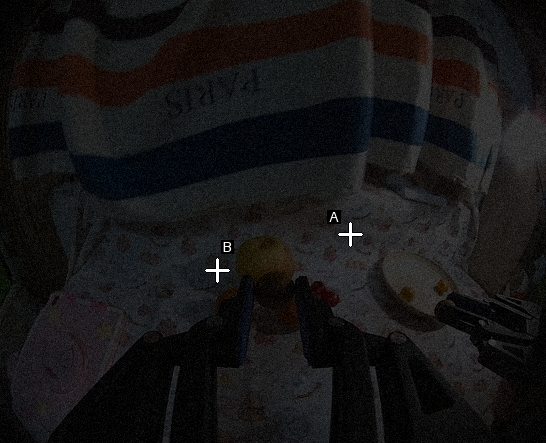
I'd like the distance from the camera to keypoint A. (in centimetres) Around 38.4 cm
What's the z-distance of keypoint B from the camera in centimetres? Around 34.5 cm
